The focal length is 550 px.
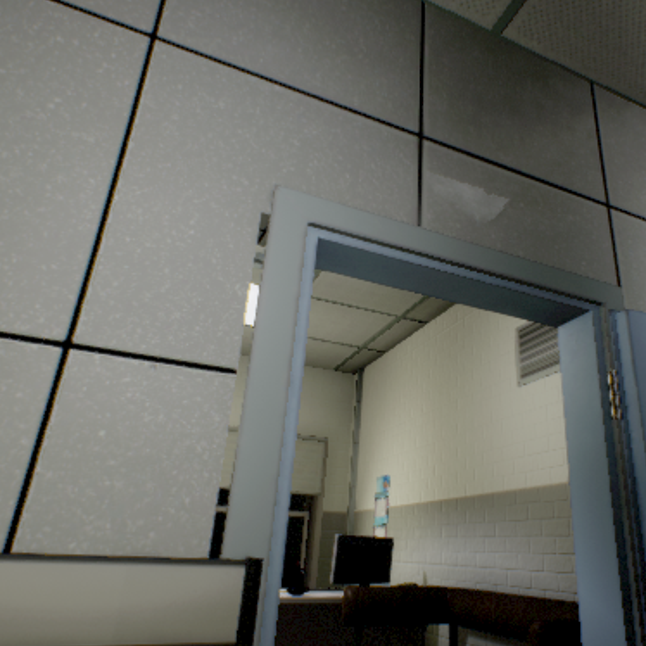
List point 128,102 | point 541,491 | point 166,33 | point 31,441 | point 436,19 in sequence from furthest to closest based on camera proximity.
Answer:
point 541,491 → point 436,19 → point 166,33 → point 128,102 → point 31,441

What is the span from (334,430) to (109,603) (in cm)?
568

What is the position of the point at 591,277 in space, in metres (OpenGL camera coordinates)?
(1.07, 0.18, -2.07)

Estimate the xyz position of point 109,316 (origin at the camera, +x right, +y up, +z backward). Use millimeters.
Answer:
(-513, 14, -1463)

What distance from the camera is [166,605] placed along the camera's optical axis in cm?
124

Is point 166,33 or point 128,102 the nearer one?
point 128,102

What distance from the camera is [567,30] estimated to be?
2.27m

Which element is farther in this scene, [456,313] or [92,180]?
[456,313]

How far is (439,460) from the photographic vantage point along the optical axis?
4.63m

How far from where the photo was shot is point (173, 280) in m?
1.54

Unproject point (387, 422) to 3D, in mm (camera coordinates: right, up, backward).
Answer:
(720, -1060, -5839)

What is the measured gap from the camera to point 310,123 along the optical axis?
73.7 inches

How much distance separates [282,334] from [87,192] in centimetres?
62

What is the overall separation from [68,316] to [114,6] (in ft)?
3.28

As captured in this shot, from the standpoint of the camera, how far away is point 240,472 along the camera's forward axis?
54.9 inches

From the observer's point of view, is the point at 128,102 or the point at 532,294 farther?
the point at 532,294

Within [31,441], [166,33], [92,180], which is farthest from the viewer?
[166,33]

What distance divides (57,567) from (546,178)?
2.06 m

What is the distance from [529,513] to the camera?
3.39 meters

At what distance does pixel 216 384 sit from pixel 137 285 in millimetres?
325

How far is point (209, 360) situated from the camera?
1501mm

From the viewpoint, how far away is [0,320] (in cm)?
139

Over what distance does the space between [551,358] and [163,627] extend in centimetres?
292
